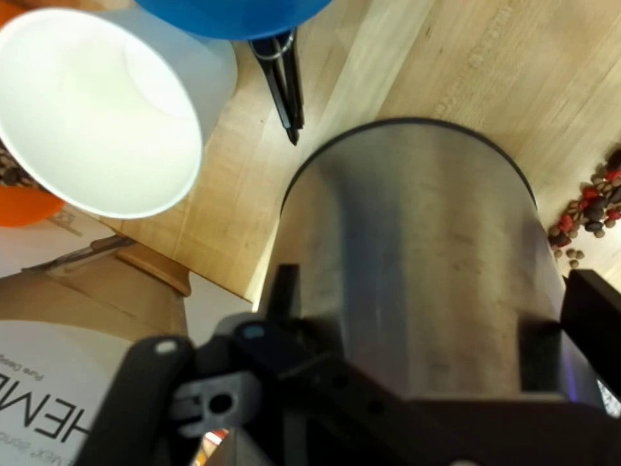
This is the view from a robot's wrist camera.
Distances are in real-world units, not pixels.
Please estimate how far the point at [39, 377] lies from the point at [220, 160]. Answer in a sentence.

The point at [220, 160] lies at a distance from the point at [39, 377] of about 14.0 cm.

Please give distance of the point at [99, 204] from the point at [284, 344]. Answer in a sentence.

The distance of the point at [99, 204] from the point at [284, 344] is about 12.6 cm.

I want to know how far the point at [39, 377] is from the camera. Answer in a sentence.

The distance between the lens and the point at [39, 377] is 22.8 cm.

